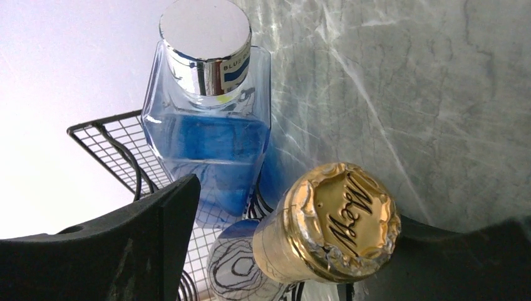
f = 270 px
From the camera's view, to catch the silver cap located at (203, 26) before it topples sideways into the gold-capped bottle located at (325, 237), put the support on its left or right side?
right
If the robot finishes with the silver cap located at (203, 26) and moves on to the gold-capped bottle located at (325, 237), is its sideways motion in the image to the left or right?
right
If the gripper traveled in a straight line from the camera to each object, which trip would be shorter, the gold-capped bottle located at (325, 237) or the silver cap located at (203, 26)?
the gold-capped bottle
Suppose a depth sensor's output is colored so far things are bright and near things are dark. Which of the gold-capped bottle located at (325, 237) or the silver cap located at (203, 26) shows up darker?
the gold-capped bottle
